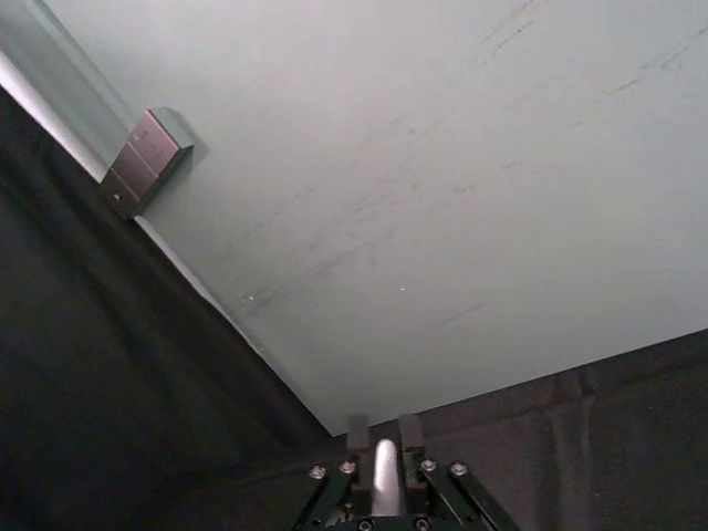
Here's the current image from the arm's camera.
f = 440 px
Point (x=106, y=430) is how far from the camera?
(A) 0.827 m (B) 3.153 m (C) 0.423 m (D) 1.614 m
(A) 0.827 m
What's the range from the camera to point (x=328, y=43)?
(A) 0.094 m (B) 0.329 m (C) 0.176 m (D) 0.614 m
(D) 0.614 m
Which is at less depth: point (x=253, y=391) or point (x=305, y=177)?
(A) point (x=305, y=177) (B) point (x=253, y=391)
(A) point (x=305, y=177)
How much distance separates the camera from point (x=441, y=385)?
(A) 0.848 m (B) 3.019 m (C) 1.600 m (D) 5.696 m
(A) 0.848 m
